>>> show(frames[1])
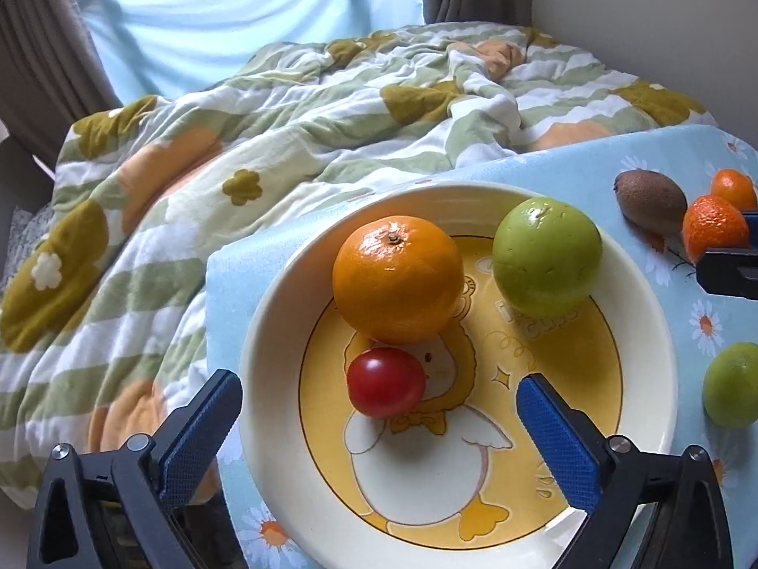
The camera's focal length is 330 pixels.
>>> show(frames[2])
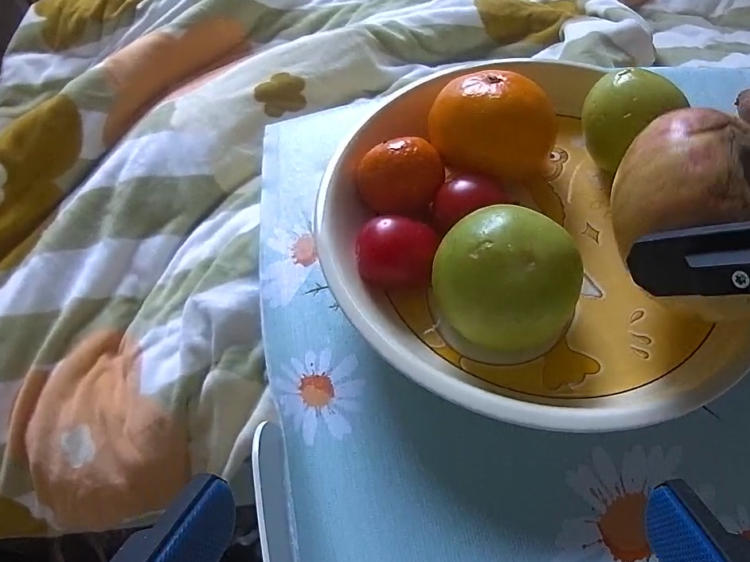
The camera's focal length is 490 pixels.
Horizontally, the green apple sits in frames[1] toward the right.
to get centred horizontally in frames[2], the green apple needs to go left.
